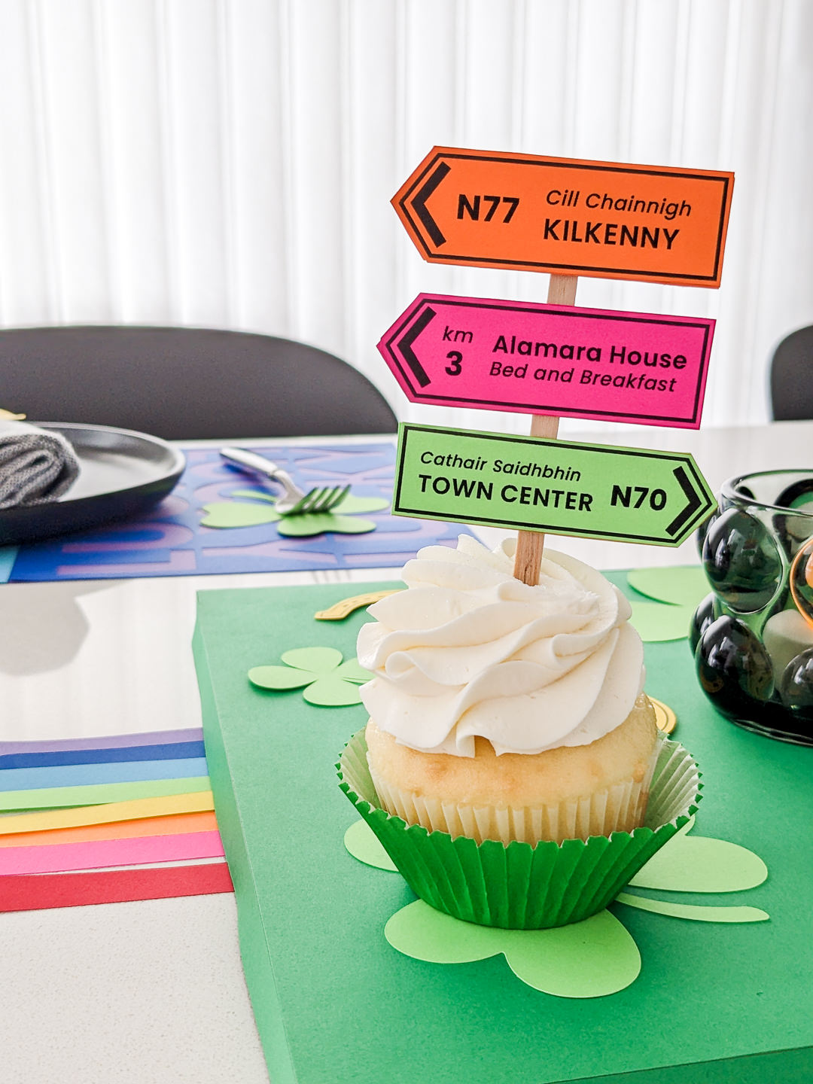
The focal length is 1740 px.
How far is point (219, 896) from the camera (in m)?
0.428
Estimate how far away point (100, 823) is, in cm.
45.5
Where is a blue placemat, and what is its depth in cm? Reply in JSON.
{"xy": [241, 544], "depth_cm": 67.9}
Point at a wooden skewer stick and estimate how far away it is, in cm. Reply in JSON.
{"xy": [549, 433], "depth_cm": 38.4}
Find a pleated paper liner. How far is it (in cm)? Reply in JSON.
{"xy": [522, 864], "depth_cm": 36.9}
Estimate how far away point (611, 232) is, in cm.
37.1
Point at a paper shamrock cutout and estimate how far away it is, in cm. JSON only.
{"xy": [586, 941], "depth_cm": 37.7}
